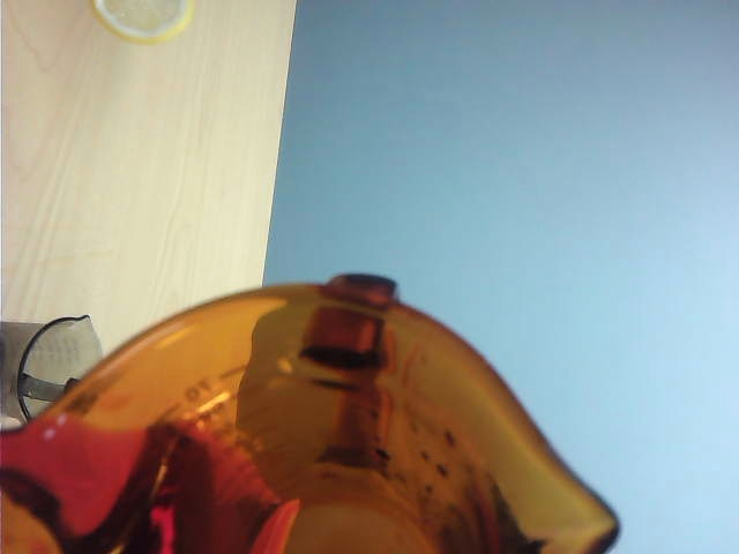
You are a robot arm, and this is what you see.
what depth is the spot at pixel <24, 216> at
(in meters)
Close to 0.324 m.
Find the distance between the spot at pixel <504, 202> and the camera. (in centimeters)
That's 63.8 cm.
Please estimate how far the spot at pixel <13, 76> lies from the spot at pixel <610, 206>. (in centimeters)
Somewhere around 57.1 cm.
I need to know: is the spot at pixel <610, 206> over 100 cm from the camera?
No
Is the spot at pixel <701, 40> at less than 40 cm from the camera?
No
